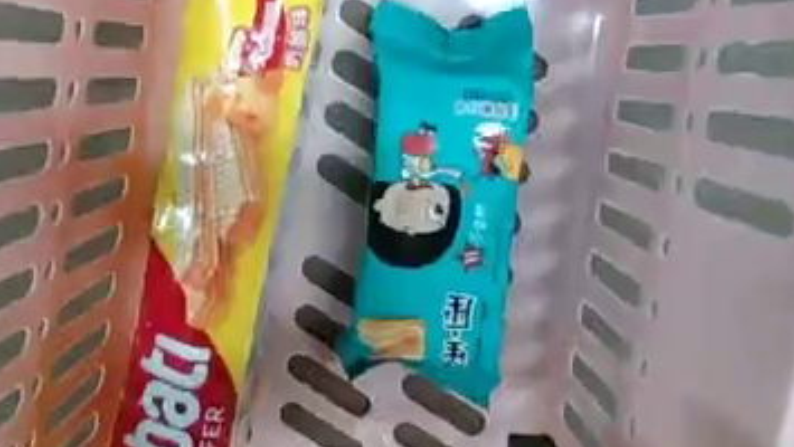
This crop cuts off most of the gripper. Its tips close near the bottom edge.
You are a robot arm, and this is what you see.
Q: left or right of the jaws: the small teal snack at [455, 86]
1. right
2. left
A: 1
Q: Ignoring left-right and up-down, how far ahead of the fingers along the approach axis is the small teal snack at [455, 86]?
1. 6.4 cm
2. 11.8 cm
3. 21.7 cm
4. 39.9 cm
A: 2
